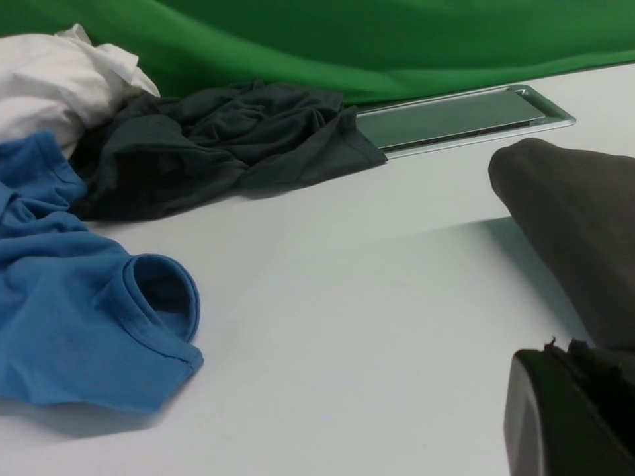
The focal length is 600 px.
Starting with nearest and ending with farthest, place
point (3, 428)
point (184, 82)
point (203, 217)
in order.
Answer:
point (3, 428) < point (203, 217) < point (184, 82)

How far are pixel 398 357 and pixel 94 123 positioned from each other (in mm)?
341

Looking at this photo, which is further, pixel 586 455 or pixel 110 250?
pixel 110 250

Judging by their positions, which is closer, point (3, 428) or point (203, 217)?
point (3, 428)

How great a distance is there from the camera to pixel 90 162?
0.506 metres

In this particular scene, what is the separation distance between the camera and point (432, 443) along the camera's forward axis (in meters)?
0.282

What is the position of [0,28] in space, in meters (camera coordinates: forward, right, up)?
(0.559, -0.290, 0.192)

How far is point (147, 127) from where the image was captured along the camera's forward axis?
484 millimetres

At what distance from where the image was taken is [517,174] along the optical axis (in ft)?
1.296

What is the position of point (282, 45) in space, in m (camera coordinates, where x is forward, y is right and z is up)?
(0.603, -0.035, 0.193)

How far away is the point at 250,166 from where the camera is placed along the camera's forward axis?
0.516 metres

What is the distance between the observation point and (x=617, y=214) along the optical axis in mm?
339

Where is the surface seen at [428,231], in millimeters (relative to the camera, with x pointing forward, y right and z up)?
(432, 81, 5)

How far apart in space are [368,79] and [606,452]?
578 mm

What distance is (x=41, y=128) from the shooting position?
48.8 cm

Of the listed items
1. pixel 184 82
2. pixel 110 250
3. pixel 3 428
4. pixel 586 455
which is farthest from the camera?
pixel 184 82

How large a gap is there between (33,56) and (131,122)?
0.092 meters

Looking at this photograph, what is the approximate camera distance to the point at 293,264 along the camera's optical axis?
420mm

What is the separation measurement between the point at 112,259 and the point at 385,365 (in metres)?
0.182

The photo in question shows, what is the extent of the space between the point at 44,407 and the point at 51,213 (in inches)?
6.15

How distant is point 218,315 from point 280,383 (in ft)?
0.255

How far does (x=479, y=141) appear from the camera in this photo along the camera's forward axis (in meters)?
0.542

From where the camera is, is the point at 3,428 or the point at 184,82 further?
the point at 184,82
